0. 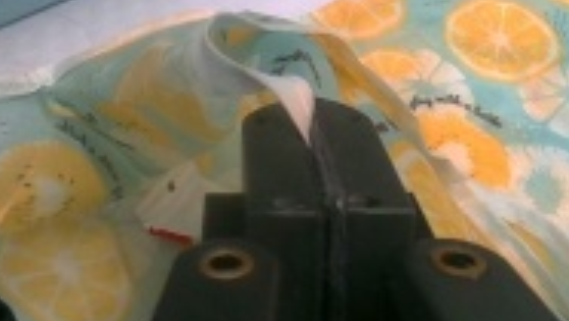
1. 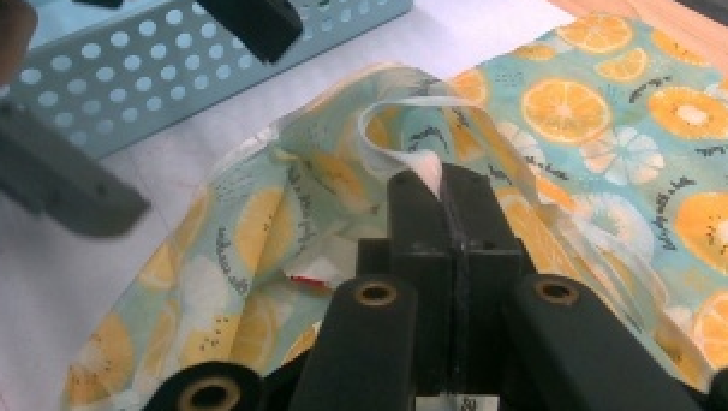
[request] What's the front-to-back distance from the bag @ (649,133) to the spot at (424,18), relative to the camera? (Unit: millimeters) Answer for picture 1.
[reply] 89 millimetres
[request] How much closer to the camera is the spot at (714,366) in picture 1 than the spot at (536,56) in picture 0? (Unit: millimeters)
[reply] 95 millimetres
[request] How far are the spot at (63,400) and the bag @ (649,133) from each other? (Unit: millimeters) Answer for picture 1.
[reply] 316 millimetres
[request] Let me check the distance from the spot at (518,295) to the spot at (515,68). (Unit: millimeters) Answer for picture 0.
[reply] 250 millimetres
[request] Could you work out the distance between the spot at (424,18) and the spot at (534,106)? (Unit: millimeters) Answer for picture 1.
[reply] 118 millimetres
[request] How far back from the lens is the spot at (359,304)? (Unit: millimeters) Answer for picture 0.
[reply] 82 millimetres
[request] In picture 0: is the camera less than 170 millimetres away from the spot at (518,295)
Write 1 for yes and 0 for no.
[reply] 1
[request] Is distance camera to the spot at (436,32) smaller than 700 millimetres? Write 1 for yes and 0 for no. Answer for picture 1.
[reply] 1
